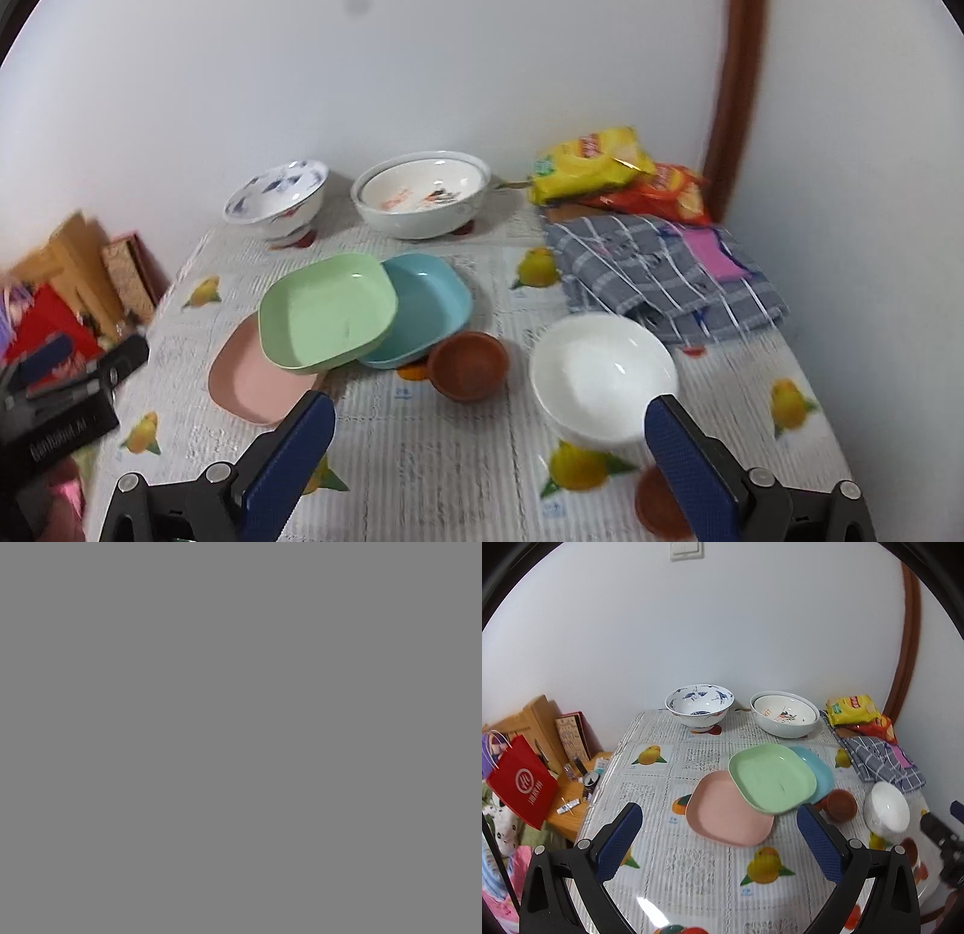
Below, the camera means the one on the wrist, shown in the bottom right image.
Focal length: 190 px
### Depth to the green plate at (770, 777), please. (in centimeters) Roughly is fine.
33cm, roughly.

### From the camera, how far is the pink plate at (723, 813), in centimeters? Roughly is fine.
31cm from the camera.

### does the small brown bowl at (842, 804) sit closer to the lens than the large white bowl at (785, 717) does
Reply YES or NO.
YES.

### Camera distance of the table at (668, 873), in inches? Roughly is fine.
I'd say 9in.

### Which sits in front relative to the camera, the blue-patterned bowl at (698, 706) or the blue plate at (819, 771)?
The blue plate is the nearer one.

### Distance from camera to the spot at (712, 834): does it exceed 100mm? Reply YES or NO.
YES.

